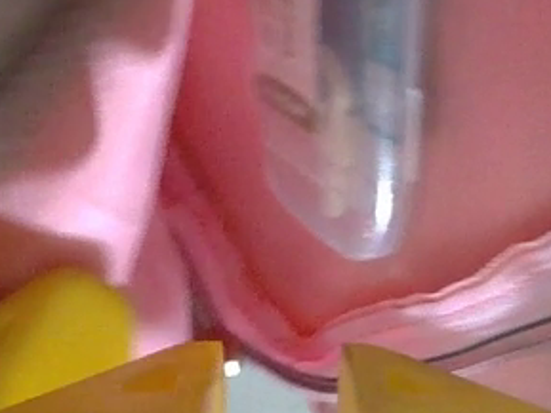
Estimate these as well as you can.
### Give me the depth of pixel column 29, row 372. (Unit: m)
0.105 m

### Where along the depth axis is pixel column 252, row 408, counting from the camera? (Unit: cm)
44.8 cm

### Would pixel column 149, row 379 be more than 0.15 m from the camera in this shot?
nope

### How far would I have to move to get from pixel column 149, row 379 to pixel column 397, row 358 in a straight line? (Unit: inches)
1.1 in

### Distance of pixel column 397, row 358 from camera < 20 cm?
yep

